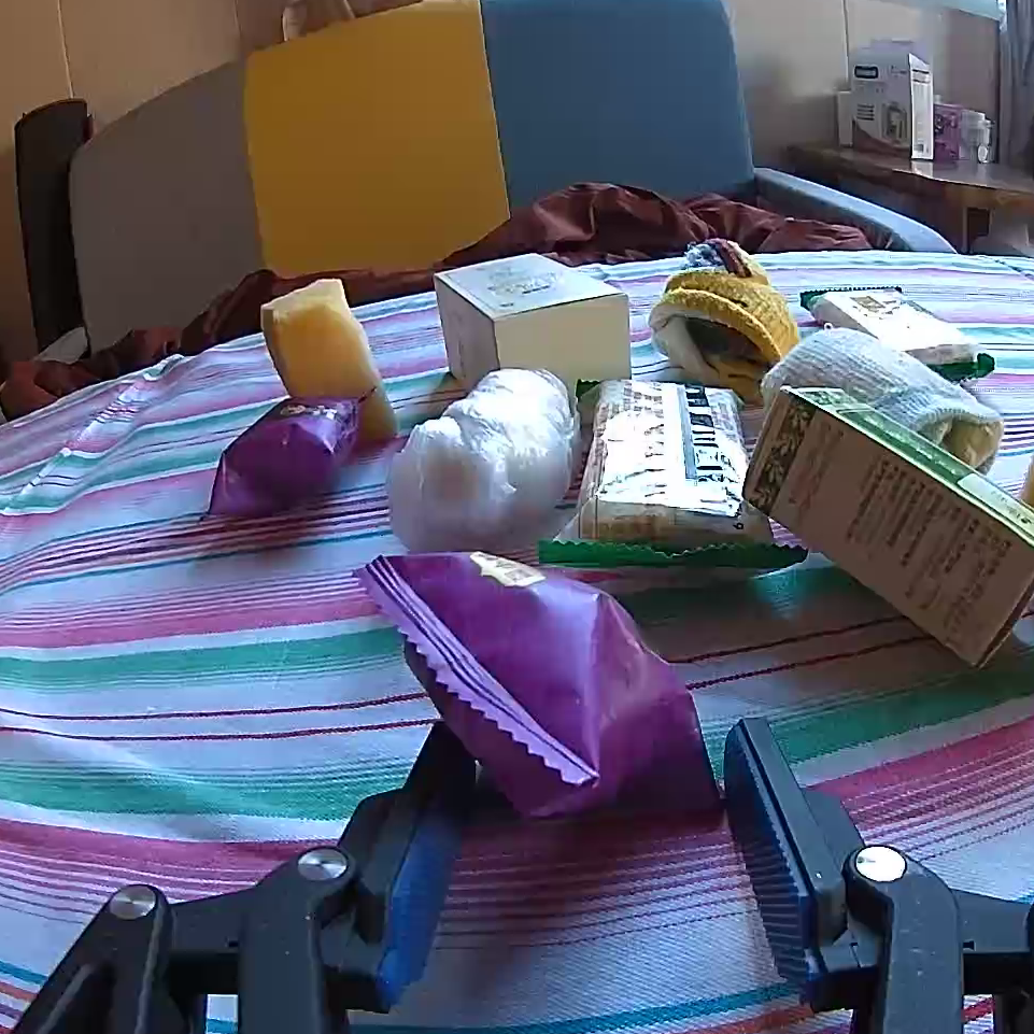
> Please determine how far apart the white box at pixel (530, 323) and the knit hat at pixel (724, 323) are.
A. 1.7 inches
B. 3.1 inches
C. 1.0 inches
D. 0.5 inches
B
> Compute the norm of the vector from the chair at pixel (493, 113) to the green carton at pixel (902, 522).
A. 36.4 inches
B. 57.0 inches
A
> what's the real distance the purple snack packet at pixel (536, 662) to the biscuit pack at pixel (670, 463)
A. 7.2 inches
B. 3.7 inches
B
> The purple snack packet — depth?
A. 8.0 inches
B. 17.2 inches
C. 3.7 inches
C
